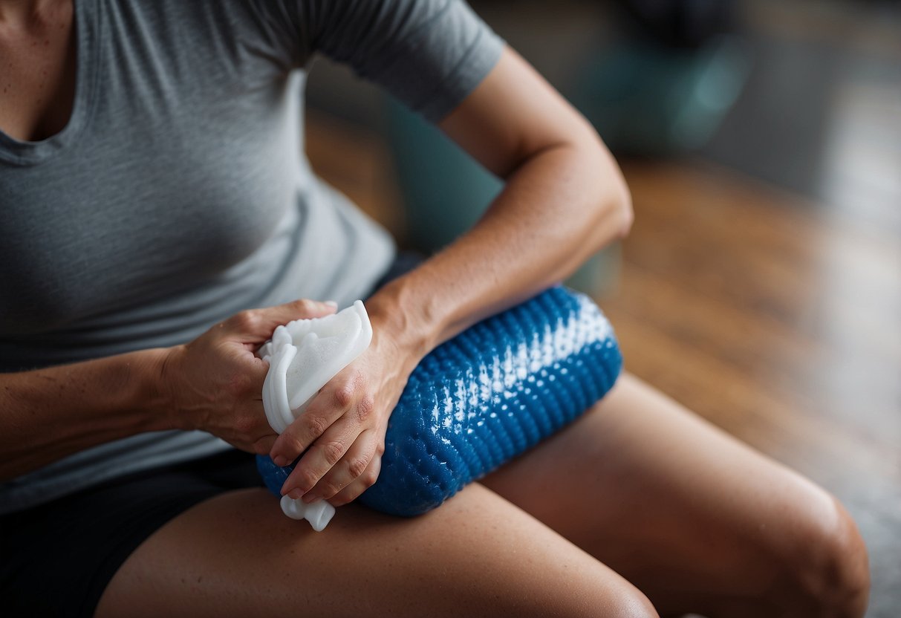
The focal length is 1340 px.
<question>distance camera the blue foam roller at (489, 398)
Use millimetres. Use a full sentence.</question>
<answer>Seen from the camera, the blue foam roller at (489, 398) lies at a depth of 995 millimetres.</answer>
